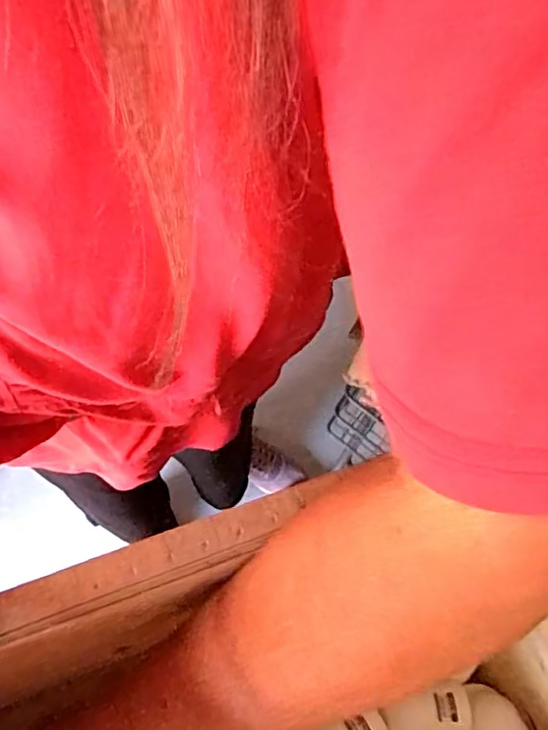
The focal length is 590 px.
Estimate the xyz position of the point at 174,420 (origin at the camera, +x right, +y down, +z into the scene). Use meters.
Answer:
(-0.051, 0.029, 0.297)

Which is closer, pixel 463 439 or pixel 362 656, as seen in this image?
pixel 463 439

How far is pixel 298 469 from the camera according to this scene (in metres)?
1.128

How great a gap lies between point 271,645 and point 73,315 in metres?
0.119

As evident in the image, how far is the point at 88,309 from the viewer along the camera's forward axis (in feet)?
0.600

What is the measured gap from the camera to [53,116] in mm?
131

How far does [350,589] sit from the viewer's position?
0.158 meters

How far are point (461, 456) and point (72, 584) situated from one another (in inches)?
5.54

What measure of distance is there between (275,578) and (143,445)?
7.54 inches

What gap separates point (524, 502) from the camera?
0.131 metres

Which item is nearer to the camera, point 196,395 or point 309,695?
point 309,695

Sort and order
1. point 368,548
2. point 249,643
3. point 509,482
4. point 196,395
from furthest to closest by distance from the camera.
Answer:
1. point 196,395
2. point 249,643
3. point 368,548
4. point 509,482

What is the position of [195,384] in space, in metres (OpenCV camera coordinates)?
(-0.035, 0.009, 0.260)

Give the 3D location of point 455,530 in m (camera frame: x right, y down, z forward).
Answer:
(0.043, 0.040, 0.142)

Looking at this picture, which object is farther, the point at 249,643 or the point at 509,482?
the point at 249,643

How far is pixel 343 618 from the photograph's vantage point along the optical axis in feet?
0.520

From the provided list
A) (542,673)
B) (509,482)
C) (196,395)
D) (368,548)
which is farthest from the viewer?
(542,673)

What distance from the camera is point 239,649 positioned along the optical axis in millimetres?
188

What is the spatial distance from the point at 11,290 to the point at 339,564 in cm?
11.8

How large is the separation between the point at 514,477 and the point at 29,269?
13.0cm

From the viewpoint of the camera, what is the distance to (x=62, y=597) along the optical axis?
19.4 cm

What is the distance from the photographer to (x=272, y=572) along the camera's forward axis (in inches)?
7.27

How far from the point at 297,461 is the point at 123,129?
104.4 cm
